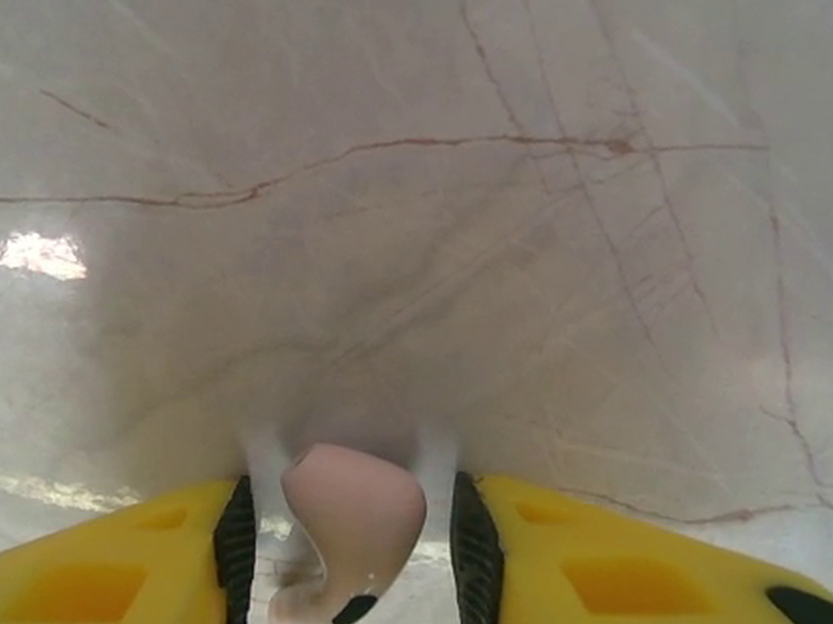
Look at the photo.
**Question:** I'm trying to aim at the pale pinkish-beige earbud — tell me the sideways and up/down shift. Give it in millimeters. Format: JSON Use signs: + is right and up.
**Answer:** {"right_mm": 1, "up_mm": 9}

